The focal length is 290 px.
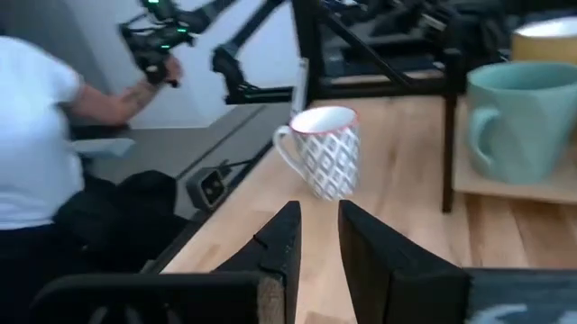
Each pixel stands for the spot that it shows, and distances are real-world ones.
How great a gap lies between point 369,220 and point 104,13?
358.1 centimetres

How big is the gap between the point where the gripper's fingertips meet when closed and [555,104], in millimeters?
243

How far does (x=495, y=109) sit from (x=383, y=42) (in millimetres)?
803

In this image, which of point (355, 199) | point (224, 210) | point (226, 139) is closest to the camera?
point (355, 199)

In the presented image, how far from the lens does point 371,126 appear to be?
566mm

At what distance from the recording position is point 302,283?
29.0 cm

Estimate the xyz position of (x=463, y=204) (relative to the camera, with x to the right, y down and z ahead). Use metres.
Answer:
(0.198, 0.048, 0.341)

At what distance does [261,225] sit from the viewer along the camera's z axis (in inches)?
14.78

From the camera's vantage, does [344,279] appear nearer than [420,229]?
Yes

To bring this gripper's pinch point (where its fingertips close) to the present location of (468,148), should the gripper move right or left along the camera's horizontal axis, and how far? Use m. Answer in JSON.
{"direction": "right", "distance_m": 0.156}

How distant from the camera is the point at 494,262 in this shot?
0.270 metres

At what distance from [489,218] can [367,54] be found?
465 millimetres

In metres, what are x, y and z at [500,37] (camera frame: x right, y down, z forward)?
(0.390, -0.238, 0.549)

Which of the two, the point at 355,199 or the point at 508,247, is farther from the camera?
the point at 355,199

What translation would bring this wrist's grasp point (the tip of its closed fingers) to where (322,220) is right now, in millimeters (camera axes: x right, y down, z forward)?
(25, 52, 252)

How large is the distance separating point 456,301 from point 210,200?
395 mm

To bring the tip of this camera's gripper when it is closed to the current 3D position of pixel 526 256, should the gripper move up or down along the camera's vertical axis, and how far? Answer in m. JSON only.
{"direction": "down", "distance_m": 0.067}

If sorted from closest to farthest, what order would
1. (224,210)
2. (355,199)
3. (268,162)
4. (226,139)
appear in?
(355,199) → (224,210) → (268,162) → (226,139)

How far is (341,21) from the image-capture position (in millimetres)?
673

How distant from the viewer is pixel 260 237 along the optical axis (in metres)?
0.075

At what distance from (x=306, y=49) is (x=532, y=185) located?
0.542m

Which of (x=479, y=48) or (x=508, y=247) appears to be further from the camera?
(x=479, y=48)

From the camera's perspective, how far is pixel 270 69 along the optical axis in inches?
116.36

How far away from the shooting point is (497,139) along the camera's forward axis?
0.876ft

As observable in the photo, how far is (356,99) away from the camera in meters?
0.707

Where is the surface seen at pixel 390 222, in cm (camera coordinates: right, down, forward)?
(11.2, 6.9, 33.9)

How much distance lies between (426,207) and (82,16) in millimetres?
3696
